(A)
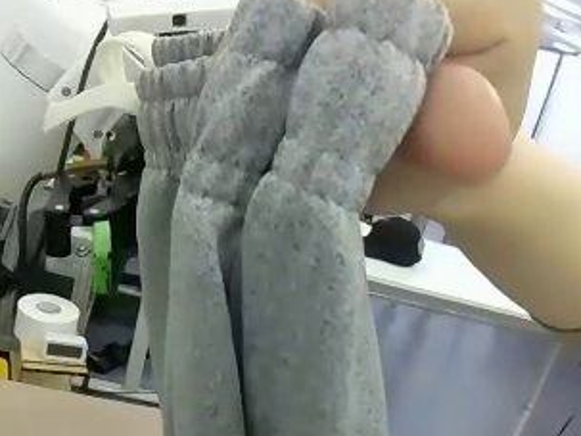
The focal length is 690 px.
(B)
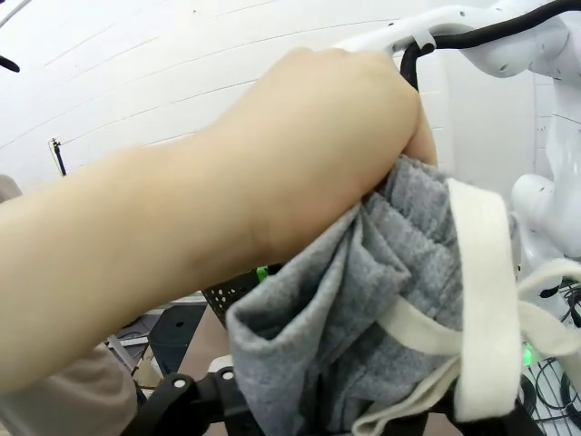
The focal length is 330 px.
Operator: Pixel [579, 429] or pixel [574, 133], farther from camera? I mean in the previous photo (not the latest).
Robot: pixel [574, 133]
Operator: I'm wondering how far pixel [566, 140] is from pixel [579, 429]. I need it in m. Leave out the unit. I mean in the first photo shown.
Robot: 3.01
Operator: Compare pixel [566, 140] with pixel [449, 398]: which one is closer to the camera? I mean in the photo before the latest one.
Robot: pixel [449, 398]
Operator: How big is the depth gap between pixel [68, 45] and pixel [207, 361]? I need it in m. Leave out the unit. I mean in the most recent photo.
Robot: 0.85
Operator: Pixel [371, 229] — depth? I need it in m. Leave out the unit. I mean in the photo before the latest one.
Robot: 2.03
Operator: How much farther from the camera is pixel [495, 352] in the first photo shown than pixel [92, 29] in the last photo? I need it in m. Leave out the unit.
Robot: 2.65
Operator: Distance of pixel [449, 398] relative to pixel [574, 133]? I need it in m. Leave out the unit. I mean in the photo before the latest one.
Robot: 3.22
